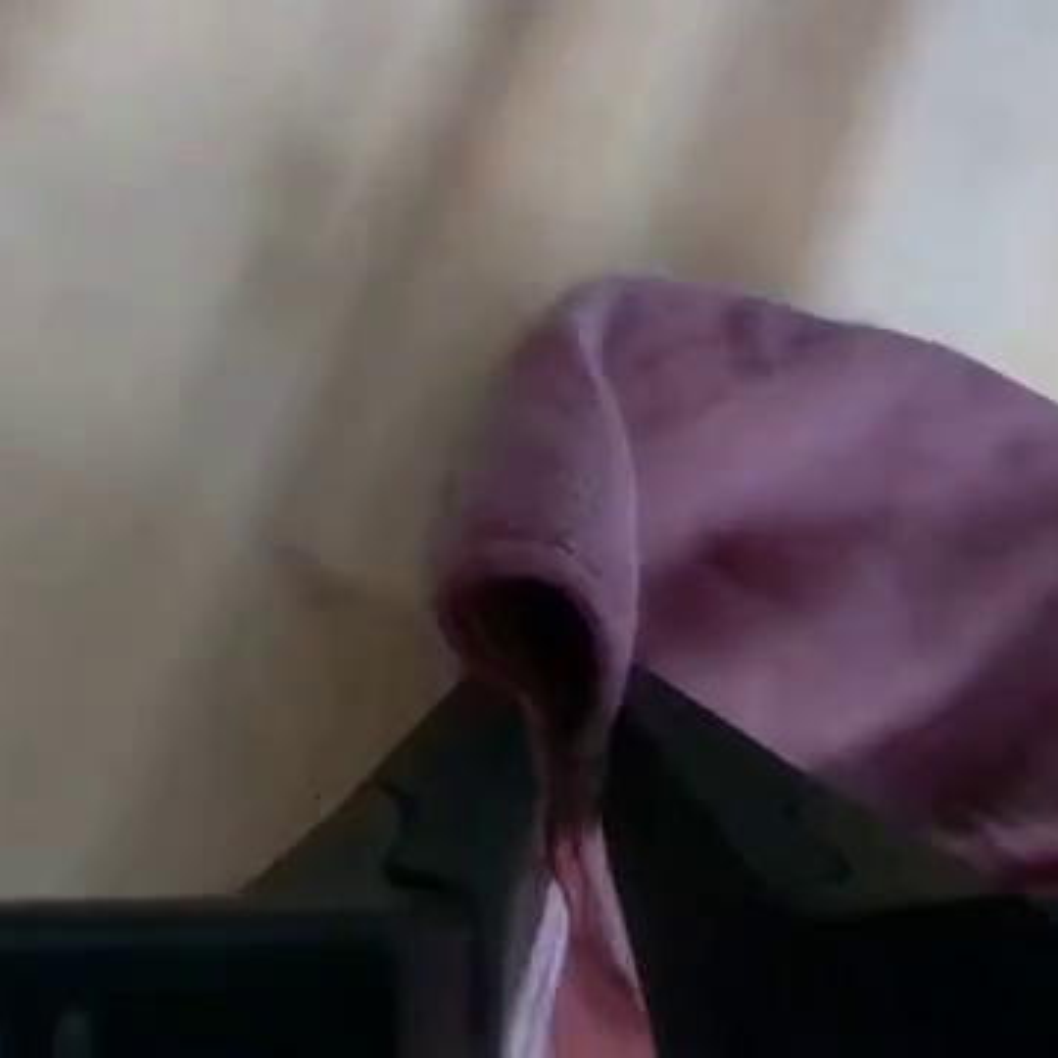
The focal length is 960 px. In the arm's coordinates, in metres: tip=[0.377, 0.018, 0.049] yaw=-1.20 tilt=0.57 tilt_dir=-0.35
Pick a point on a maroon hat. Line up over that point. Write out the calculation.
Maroon hat: at (903, 589)
Spot straight below the gripper: (406, 662)
Gap right in the image ≈ 0.089 m
Gap up in the image ≈ 0.011 m
Image right, in the arm's axes = (cos(yaw), sin(yaw)) = (cos(-1.20), sin(-1.20)) = (0.362, -0.932)
Image up, in the arm's axes = (-sin(yaw), cos(yaw)) = (0.932, 0.362)
Move = gap right × image right + gap up × image up = 0.089 × (0.362, -0.932) + 0.011 × (0.932, 0.362) = (0.042, -0.079) m
New position = tip + move = (0.377, 0.018) + (0.042, -0.079) = (0.419, -0.061) m
Length of the move = √(0.042² + (-0.079)²) = 0.089 m
Lined up before the move (within 0.02 m)? 0.089 ≥ 0.02, so no
